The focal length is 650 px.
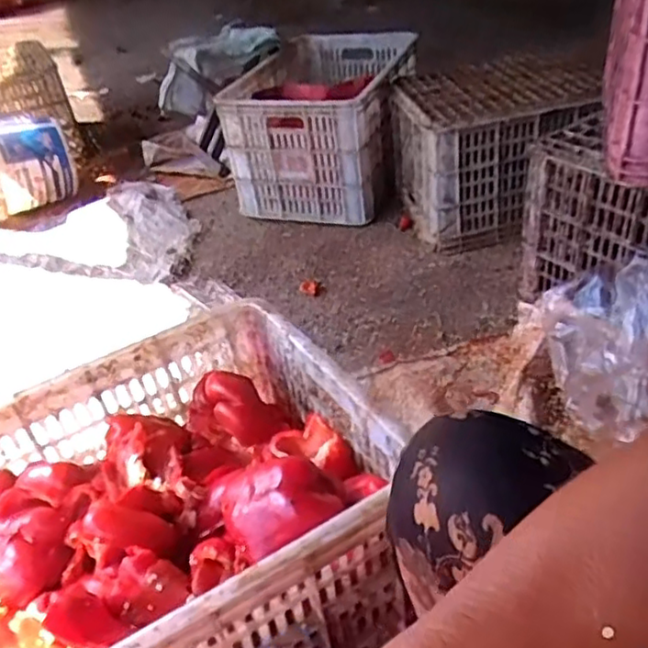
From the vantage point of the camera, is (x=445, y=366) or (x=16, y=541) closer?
(x=16, y=541)

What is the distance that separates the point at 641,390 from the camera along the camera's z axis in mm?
891

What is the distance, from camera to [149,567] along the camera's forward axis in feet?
1.820

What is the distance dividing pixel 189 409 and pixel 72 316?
0.729m

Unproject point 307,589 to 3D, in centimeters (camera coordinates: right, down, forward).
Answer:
(-1.3, 22.1, 53.8)

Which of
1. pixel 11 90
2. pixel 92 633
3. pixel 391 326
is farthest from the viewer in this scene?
pixel 11 90

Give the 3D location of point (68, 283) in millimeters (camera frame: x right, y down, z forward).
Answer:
(-596, -95, 1508)

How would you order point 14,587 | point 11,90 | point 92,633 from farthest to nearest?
point 11,90
point 14,587
point 92,633

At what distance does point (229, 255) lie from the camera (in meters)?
1.495

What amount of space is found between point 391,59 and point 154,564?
5.189 ft

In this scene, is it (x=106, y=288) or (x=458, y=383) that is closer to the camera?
(x=458, y=383)

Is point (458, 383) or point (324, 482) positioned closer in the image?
point (324, 482)

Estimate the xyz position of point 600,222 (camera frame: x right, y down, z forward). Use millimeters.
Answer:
(426, -156, 995)

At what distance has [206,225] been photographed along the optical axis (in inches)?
64.49

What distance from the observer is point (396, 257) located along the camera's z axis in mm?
1391

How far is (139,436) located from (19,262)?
3.582 ft

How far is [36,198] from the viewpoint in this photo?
1.780 m

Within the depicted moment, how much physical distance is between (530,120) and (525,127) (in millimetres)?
14

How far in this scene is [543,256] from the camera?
110.0 cm

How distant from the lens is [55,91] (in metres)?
1.942

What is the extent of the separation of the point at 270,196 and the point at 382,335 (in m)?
0.571

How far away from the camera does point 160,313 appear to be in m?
1.345

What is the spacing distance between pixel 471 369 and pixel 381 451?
483 mm
